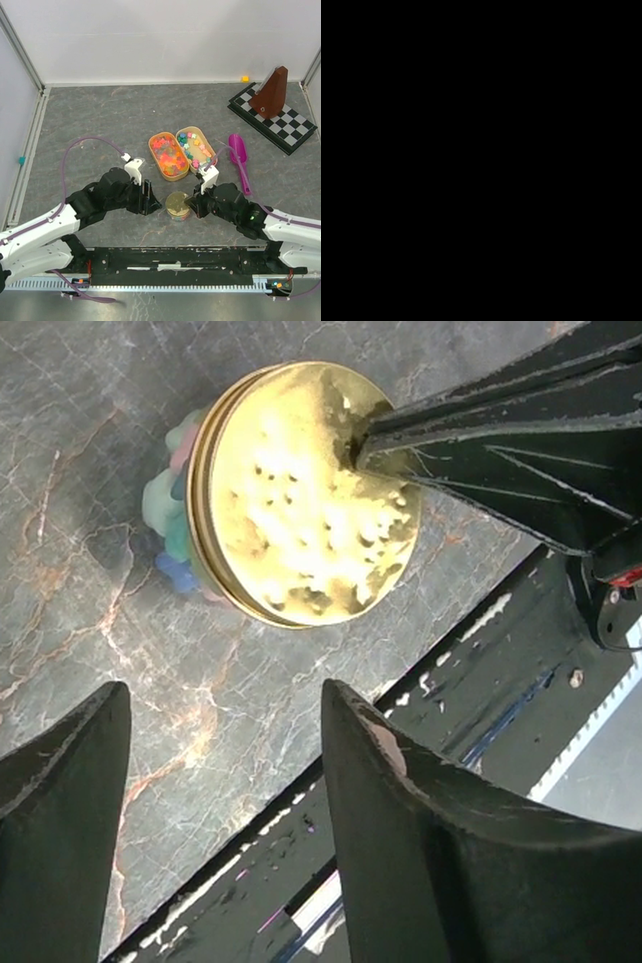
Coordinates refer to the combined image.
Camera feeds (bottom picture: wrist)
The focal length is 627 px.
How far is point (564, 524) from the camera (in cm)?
19.6
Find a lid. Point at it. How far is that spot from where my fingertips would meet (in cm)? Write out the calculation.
Where the fingertips would meet: pixel (223, 695), depth ≈ 14.9 cm
Lid: pixel (309, 491), depth ≈ 19.3 cm
Forward = object depth - fingertip depth = 19.3 - 14.9 = 4.4 cm
Right of the fingertips ≈ 2.6 cm
Down from the fingertips ≈ -5.7 cm
Distance = √(forward² + right² + down²) = √(4.4² + 2.6² + (-5.7)²) = 7.7 cm
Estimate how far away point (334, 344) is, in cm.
27.3
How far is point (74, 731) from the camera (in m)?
0.108
